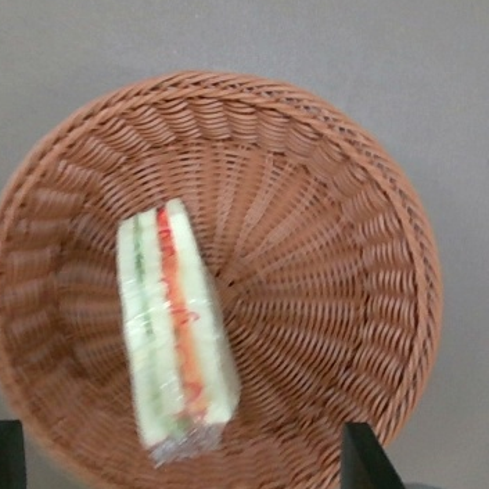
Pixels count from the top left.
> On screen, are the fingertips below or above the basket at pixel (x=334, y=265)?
The fingertips appear below the basket at pixel (x=334, y=265) in the frame.
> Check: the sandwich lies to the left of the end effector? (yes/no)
yes
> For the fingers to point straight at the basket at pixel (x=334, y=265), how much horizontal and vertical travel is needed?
Move 8.7 centimeters right and 1.3 centimeters up.
